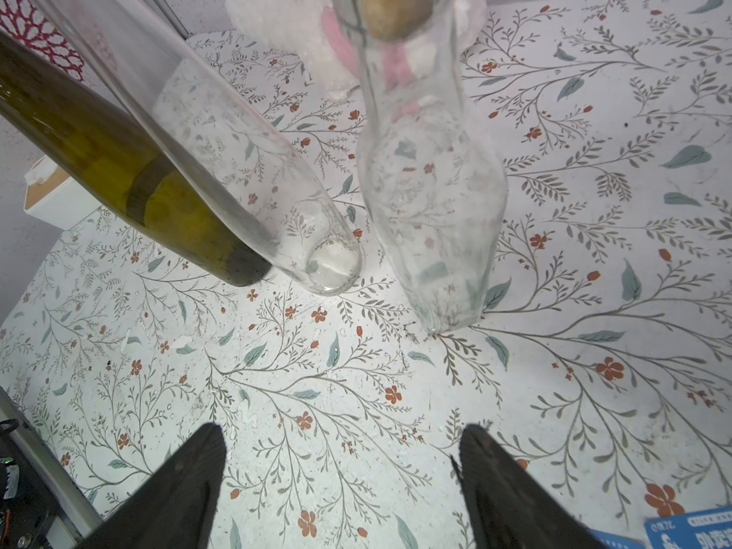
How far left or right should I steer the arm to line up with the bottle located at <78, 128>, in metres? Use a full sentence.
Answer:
Taken left-right from the claw, the bottle located at <78, 128> is located 0.175 m left.
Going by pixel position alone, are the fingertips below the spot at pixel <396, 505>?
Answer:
No.
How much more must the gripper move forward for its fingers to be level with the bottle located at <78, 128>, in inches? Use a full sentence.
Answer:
The forward distance from the fingertips along the tool axis to the bottle located at <78, 128> is 6.1 in.
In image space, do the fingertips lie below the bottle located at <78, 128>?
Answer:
Yes.
